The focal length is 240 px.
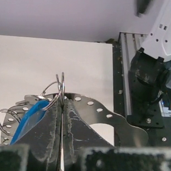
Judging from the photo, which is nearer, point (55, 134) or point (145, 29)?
point (55, 134)

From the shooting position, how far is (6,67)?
69.7cm

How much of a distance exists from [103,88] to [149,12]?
1.106 feet

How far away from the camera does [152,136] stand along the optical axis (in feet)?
1.802

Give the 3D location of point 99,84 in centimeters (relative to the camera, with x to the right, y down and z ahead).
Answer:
(3.7, -0.3, 67.0)

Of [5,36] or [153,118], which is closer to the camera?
[153,118]

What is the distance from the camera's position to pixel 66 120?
0.107m

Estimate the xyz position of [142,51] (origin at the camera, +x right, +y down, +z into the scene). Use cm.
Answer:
(12.4, -7.5, 53.1)

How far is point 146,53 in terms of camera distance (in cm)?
52.4

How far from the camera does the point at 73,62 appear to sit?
2.401 ft

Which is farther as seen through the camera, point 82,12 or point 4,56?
point 82,12

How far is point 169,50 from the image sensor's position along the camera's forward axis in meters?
0.499

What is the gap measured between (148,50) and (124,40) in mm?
320

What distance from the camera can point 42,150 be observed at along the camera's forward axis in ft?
0.238

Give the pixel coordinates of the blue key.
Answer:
(28, 117)

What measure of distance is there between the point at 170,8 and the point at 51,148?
46.0 centimetres

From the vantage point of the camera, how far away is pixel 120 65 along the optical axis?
0.736 m

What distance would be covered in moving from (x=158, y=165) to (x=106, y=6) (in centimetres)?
81.0
